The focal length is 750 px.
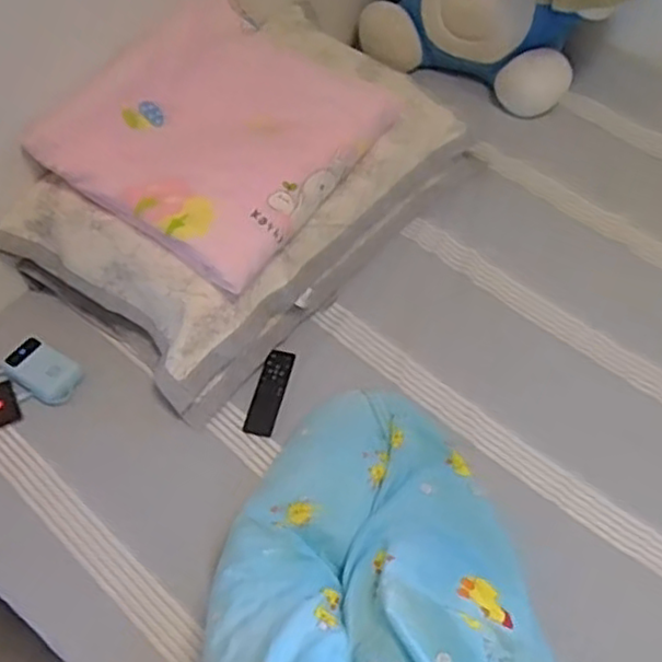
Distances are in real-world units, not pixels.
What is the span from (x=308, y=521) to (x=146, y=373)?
346mm

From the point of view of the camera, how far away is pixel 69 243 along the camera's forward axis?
1.013 m

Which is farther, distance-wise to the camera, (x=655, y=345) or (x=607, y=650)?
(x=655, y=345)

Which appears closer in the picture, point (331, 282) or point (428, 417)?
point (428, 417)

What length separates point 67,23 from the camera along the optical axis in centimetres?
99.3

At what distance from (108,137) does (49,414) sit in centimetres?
38.7

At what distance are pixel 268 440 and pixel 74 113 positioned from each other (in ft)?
1.700

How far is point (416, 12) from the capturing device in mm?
1350

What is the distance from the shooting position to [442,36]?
1319mm

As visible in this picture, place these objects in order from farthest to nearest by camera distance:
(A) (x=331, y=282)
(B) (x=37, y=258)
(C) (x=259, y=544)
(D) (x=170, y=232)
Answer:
(A) (x=331, y=282) → (B) (x=37, y=258) → (D) (x=170, y=232) → (C) (x=259, y=544)

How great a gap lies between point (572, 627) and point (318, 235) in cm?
62.1

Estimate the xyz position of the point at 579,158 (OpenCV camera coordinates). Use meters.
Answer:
(0.448, -0.312, 1.350)

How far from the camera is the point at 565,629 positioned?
38.22 inches

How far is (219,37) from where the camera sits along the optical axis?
3.510 feet

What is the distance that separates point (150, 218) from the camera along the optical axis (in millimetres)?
946

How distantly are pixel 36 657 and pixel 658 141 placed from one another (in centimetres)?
137.3

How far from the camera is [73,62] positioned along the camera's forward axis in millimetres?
1028

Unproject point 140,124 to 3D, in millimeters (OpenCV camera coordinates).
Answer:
(-259, -282, 1011)

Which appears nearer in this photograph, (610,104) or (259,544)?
(259,544)

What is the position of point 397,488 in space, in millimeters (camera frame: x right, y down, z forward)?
(78, 185, 879)

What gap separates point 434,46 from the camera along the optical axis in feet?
4.437

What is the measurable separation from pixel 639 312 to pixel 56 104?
3.061 ft

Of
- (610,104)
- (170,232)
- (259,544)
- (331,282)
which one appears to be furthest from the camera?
(610,104)
